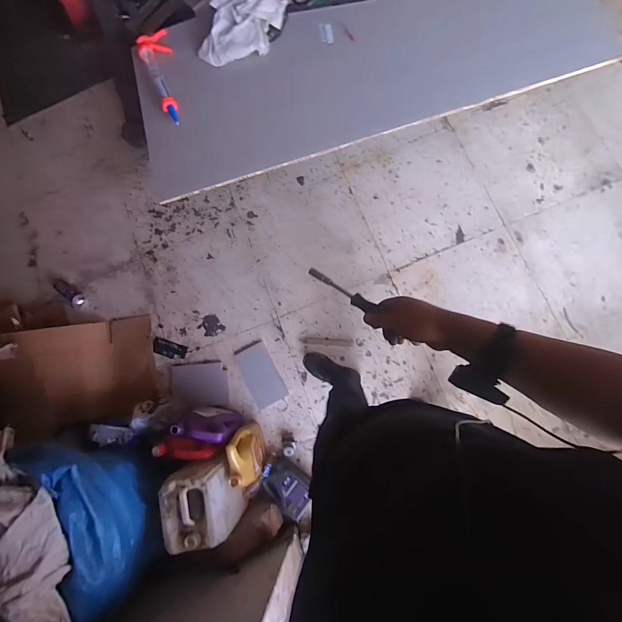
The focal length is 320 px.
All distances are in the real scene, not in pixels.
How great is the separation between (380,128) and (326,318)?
41.28 inches

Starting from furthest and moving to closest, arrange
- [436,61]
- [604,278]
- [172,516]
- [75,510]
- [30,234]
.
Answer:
[30,234] → [436,61] → [604,278] → [172,516] → [75,510]

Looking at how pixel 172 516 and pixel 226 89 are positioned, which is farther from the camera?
pixel 226 89

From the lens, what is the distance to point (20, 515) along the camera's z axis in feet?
2.69

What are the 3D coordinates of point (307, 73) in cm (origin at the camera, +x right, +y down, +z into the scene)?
(-1.7, -112.1, 149.0)

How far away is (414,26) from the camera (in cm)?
141.4

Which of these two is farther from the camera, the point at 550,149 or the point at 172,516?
the point at 550,149

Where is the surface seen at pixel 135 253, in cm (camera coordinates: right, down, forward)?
(-87.9, -28.7, 158.3)

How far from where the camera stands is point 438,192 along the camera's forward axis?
4.903 feet

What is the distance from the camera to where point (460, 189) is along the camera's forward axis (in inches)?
58.02

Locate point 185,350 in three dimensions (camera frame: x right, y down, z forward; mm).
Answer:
(-598, 186, 1503)

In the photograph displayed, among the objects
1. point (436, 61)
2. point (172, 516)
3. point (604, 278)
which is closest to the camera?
point (172, 516)

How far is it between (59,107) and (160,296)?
1.24 metres

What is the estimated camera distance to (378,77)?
152.9 cm

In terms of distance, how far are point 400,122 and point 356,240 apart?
706mm

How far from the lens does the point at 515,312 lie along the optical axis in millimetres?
1353

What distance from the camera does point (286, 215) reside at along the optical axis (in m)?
1.54

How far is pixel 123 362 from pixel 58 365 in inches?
9.35

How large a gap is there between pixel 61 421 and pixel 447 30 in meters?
2.39

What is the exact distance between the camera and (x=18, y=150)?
1586 millimetres

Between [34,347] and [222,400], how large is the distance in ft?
2.60

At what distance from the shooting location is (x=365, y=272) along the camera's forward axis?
147.4 centimetres

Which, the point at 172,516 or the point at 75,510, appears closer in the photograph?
the point at 75,510
